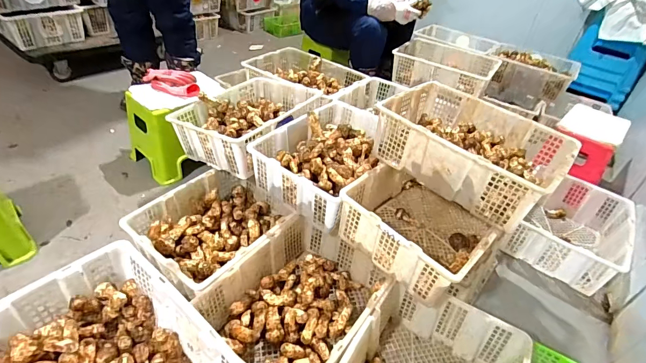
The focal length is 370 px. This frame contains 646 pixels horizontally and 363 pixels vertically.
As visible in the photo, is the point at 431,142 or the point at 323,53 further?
the point at 323,53

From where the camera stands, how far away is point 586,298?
3.646ft

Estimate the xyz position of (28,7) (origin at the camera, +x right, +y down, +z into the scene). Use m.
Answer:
(-1.319, -0.780, 1.637)

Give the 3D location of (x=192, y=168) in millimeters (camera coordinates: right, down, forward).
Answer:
(-506, -51, 1416)

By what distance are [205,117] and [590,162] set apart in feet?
4.936

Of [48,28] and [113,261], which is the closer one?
[113,261]

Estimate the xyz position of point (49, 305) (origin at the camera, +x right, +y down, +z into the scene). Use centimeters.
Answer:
(-52.7, 24.0, 70.6)

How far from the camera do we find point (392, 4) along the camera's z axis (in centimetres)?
163.1

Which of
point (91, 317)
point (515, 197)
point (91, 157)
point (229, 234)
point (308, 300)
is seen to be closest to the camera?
point (91, 317)

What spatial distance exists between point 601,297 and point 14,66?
104.82 inches

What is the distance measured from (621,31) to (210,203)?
2.442 meters

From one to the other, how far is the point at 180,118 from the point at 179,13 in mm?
594

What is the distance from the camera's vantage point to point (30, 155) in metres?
1.406

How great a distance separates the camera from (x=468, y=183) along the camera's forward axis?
91.1 cm

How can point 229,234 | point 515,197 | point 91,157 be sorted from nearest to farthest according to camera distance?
point 515,197 < point 229,234 < point 91,157

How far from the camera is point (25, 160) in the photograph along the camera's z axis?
54.38 inches

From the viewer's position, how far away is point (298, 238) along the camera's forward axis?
1145 mm

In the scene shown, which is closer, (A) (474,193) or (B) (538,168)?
(A) (474,193)

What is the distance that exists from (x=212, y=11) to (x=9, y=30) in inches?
45.64

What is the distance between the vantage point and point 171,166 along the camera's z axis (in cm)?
135.4

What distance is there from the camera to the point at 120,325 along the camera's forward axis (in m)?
0.759

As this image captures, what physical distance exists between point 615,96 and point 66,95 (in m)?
3.014

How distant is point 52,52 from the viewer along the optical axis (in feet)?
5.760
